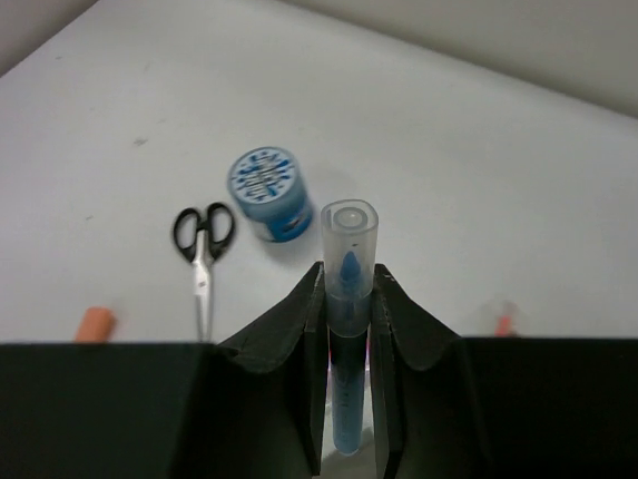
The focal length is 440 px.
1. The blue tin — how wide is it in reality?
5.8 cm
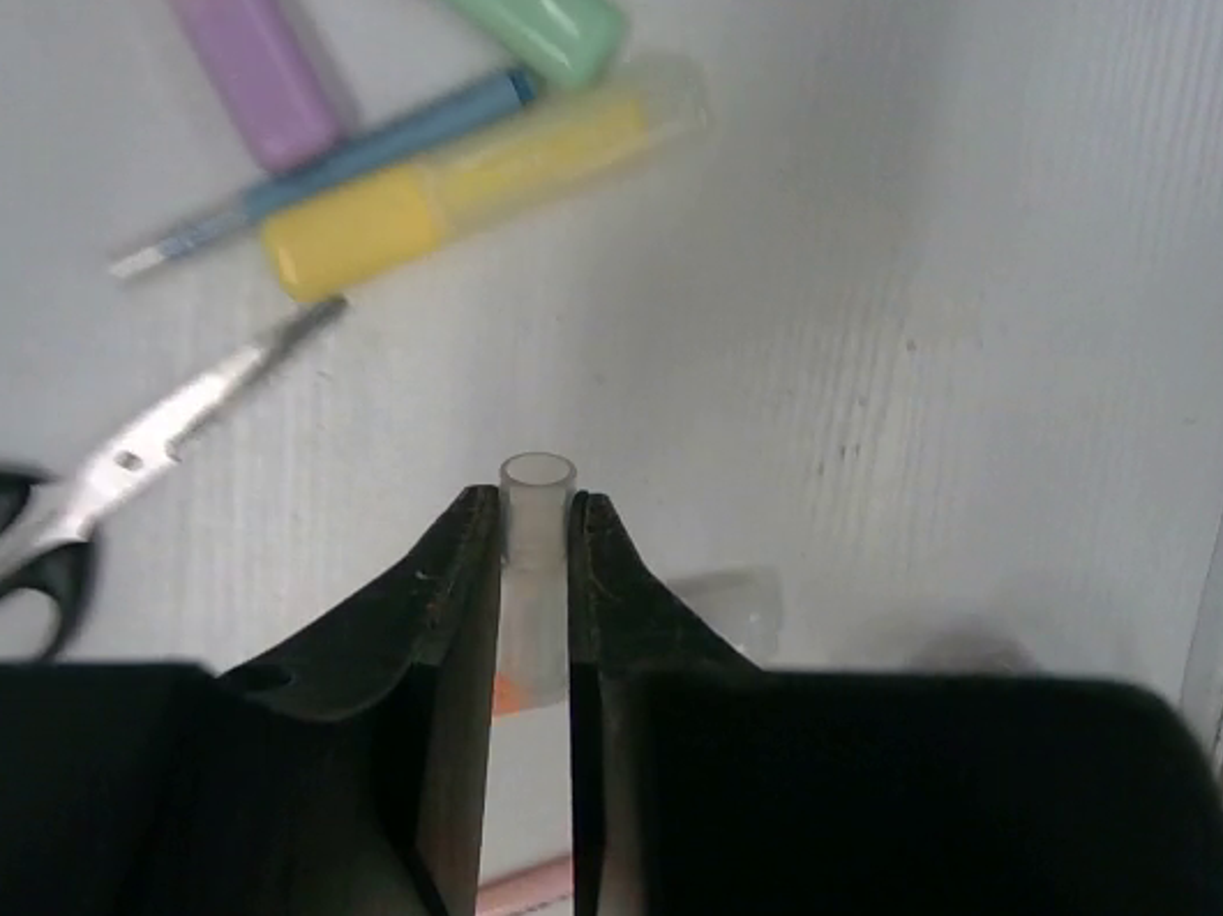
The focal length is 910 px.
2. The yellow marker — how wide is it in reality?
2.1 cm
